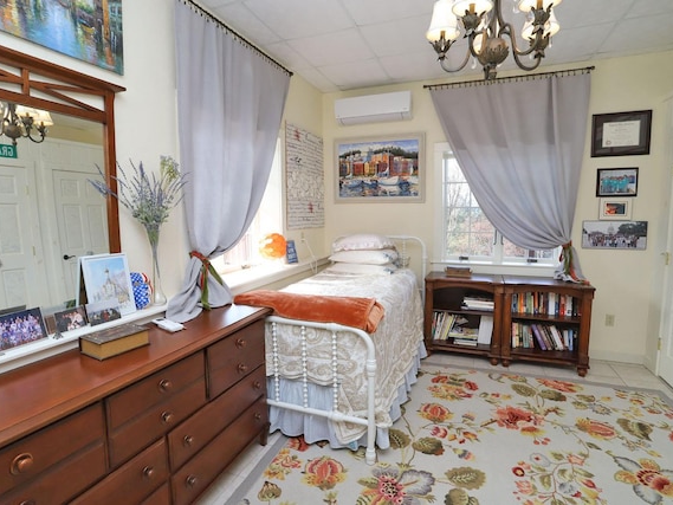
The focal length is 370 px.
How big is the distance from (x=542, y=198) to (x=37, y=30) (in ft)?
11.8

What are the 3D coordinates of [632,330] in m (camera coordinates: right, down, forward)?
(2.61, 0.69, 3.37)

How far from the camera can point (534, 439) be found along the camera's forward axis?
225 centimetres

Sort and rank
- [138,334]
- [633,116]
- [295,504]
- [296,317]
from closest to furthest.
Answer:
[138,334], [295,504], [296,317], [633,116]

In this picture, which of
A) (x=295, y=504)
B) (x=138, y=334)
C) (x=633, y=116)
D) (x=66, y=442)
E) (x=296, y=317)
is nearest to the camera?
(x=66, y=442)

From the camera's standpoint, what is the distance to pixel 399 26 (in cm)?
259

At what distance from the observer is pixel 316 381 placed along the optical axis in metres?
2.09

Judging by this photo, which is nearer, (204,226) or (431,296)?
(204,226)

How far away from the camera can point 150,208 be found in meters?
1.80

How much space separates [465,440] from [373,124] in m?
2.97

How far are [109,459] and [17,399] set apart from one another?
0.33 m

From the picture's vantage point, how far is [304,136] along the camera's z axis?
3.60 m

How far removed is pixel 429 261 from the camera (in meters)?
3.85

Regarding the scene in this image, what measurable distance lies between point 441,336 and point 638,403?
1.44 m

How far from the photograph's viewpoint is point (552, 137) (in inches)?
130

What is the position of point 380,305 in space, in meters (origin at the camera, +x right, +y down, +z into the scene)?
(0.26, 0.31, 2.21)

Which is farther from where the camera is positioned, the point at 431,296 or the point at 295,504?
the point at 431,296

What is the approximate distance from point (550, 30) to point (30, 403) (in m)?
2.23

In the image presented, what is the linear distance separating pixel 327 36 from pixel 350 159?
1408 millimetres

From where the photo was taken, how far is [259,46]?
2805 mm

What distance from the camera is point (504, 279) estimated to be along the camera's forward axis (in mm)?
3387

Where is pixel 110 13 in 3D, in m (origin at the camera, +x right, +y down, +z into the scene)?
(-1.05, -1.10, 1.70)
